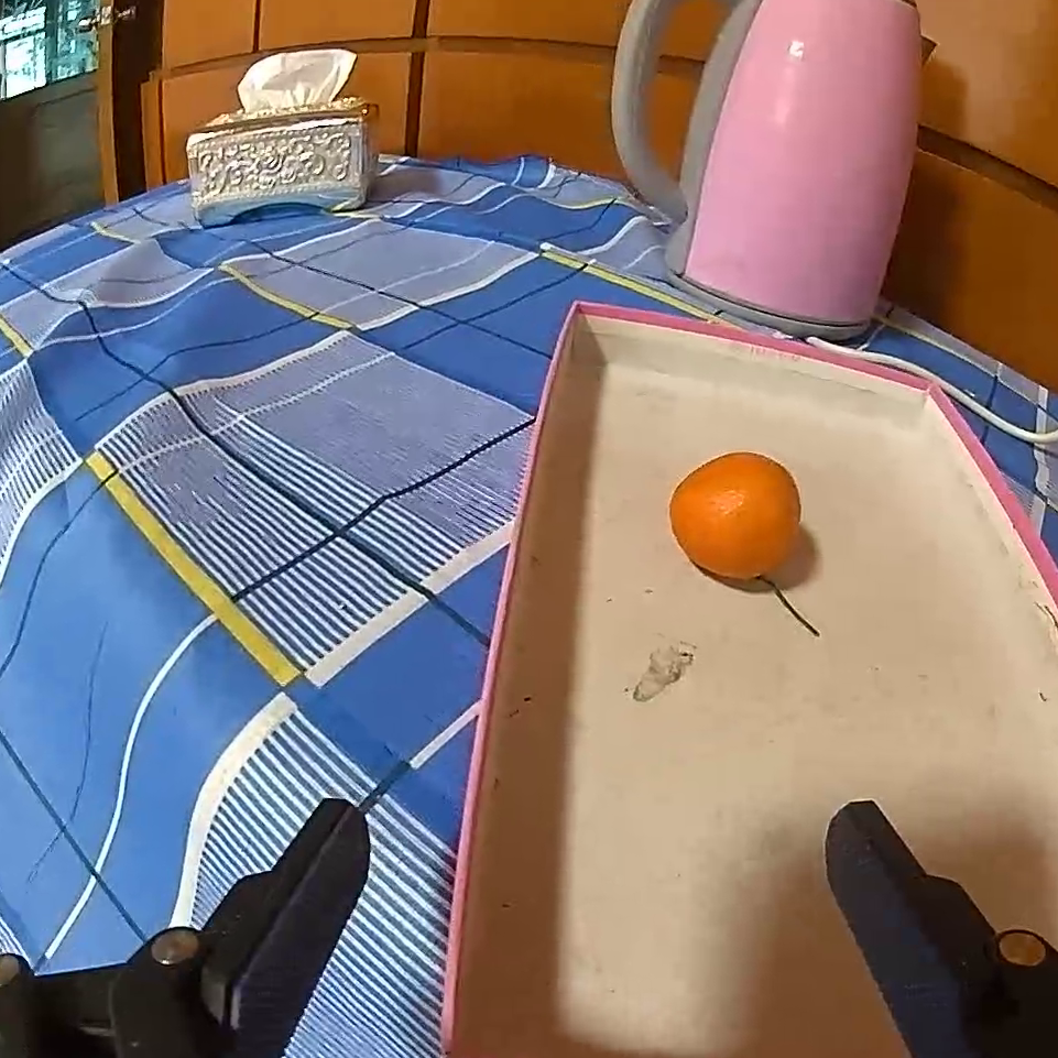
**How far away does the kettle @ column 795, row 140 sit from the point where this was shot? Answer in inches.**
approx. 11.3 in

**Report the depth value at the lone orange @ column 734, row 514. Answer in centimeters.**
approx. 19.0 cm

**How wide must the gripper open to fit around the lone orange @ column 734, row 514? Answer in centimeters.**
approx. 3.9 cm

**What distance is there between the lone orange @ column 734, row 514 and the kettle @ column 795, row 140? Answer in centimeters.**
approx. 25.8 cm

